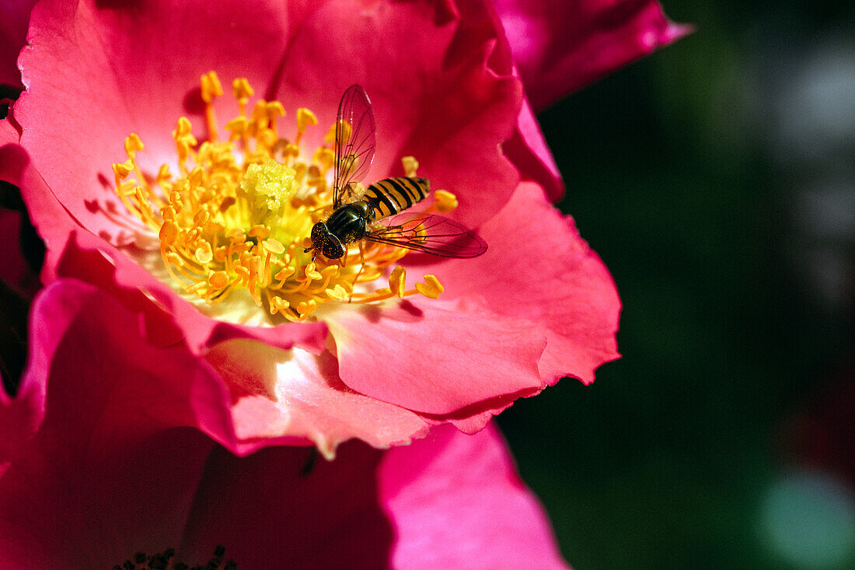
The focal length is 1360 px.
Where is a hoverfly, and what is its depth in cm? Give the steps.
Location: (379, 197)
Opposite edges: (335, 124), (443, 256)
Size in the image = √((443 - 335)² + (256 - 124)²) = 171 px
Physical size ≈ 1.2 cm
Distance = focal length · physical size / size in the image = 1360 · 1.2 / 171 = 9.5 cm
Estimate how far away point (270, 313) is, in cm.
9.1
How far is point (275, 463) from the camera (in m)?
0.093
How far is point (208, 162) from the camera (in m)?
0.096
